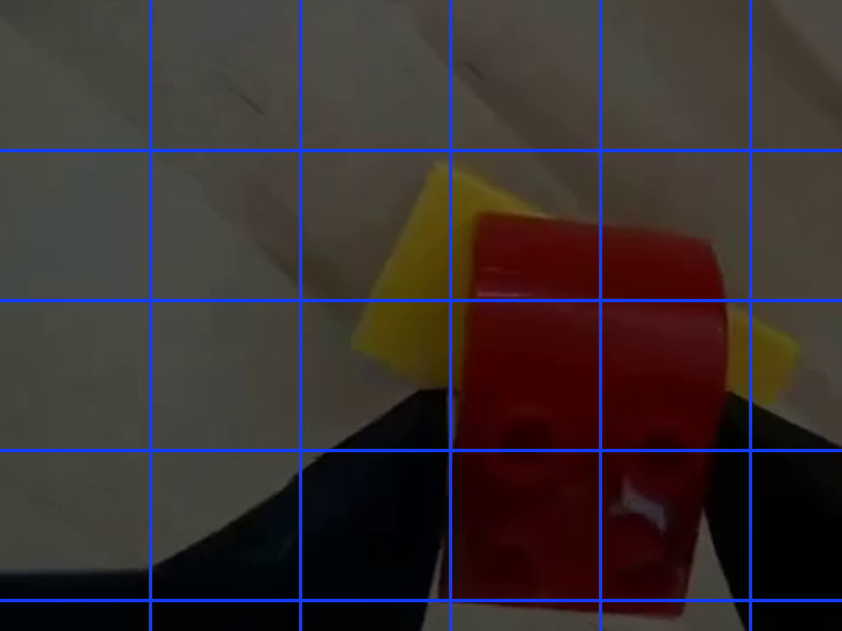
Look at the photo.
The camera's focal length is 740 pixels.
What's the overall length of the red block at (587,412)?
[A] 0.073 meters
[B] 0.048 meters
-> B
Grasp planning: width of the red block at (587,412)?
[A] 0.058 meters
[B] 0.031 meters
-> B
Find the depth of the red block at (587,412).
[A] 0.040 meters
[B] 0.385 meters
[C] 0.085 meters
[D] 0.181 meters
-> C
